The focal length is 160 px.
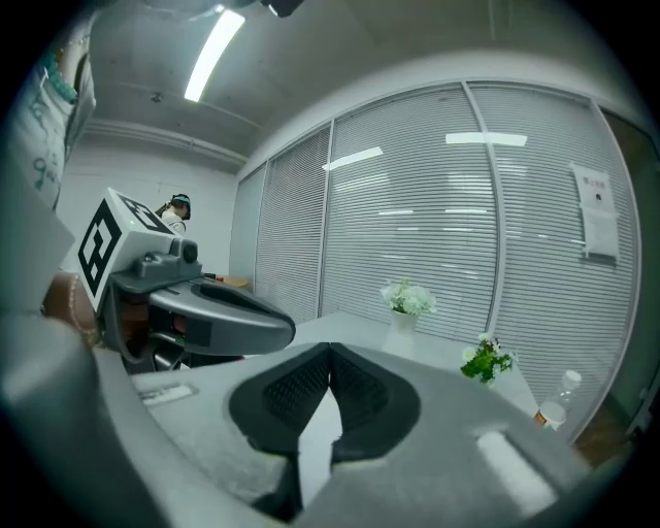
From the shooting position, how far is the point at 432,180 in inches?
29.07

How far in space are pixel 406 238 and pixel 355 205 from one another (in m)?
0.43

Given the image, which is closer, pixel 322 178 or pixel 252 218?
pixel 322 178

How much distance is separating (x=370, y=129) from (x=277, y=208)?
3.962ft

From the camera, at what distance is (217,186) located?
2.43 metres

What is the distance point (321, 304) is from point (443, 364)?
91.6cm

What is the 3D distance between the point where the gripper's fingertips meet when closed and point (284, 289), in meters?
1.50

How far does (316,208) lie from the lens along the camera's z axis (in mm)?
1274

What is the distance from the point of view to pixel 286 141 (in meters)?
1.68

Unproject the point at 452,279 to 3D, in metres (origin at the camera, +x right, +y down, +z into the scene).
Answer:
(0.627, 0.083, 0.688)

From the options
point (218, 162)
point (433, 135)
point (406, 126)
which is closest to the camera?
point (433, 135)

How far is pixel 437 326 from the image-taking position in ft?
2.35

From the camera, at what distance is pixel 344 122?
112.0 centimetres

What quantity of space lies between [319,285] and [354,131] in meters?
1.31

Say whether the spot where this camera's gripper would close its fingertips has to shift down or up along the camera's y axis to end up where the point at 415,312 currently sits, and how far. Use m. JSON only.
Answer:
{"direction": "down", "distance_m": 0.062}

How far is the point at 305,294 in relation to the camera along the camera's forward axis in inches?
52.09

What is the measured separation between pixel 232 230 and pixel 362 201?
261.2 cm

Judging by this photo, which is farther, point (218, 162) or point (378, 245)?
point (218, 162)

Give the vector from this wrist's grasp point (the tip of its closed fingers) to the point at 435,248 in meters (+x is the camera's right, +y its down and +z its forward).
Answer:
(0.567, -0.139, 0.636)

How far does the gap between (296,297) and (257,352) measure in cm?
135.7

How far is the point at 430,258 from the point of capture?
29.88 inches

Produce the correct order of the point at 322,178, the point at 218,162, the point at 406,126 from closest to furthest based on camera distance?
the point at 406,126 < the point at 322,178 < the point at 218,162

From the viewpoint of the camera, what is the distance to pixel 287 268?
4.910 ft

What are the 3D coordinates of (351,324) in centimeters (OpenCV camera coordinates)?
(11.4, 34.8, 85.9)

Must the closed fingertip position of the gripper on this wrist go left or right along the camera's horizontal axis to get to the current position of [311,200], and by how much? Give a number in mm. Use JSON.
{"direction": "left", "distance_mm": 164}

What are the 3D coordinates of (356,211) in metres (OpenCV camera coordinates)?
(0.173, -0.361, 1.042)

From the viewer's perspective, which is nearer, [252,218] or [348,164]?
[348,164]
